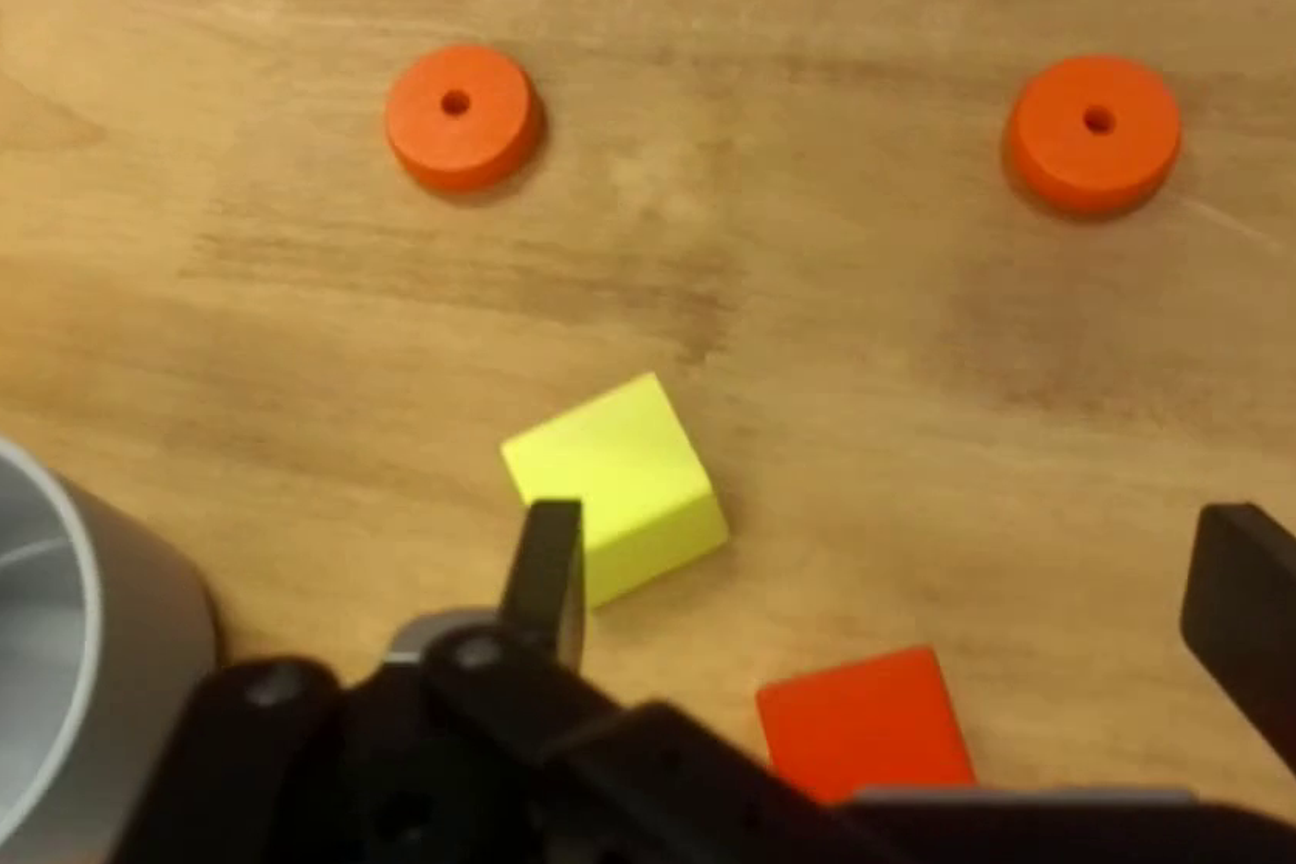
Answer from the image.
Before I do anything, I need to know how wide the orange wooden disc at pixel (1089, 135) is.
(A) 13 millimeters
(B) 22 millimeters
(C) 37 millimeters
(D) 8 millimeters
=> C
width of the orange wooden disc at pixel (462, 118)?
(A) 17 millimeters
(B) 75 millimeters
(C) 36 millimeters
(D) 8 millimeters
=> C
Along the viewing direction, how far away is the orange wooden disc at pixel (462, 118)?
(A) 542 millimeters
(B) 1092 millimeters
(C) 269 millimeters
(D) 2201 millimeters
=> C
